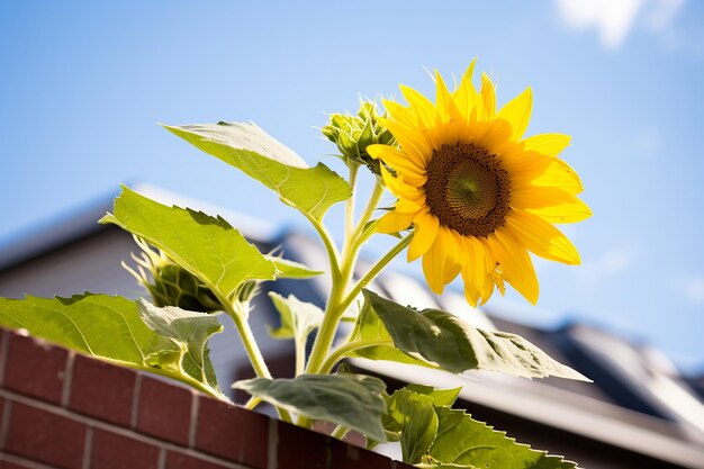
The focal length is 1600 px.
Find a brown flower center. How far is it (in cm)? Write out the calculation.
Pixel: (467, 189)
Endpoints: (443, 144), (492, 232)
Size in pixels = √((492 - 443)² + (232 - 144)²) = 101 px
True size ≈ 7.8 cm
Depth = focal length · true size / size in pixels = 1600 · 7.8 / 101 = 123.6 cm
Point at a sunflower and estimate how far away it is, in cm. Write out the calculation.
Pixel: (478, 188)
Endpoints: (406, 87), (536, 298)
Size in pixels = √((536 - 406)² + (298 - 87)²) = 248 px
True size ≈ 19.4 cm
Depth = focal length · true size / size in pixels = 1600 · 19.4 / 248 = 125.2 cm
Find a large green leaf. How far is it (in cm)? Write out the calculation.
Pixel: (452, 343)
Endpoints: (364, 318), (587, 379)
Size in pixels = √((587 - 364)² + (379 - 318)²) = 231 px
True size ≈ 16.3 cm
Depth = focal length · true size / size in pixels = 1600 · 16.3 / 231 = 112.9 cm
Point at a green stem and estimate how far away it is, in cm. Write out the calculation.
Pixel: (342, 305)
Endpoints: (306, 371), (411, 233)
Size in pixels = √((411 - 306)² + (371 - 233)²) = 173 px
True size ≈ 13.3 cm
Depth = focal length · true size / size in pixels = 1600 · 13.3 / 173 = 123.0 cm
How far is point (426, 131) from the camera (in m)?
1.224
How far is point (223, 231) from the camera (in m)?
1.194
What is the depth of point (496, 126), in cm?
125.2
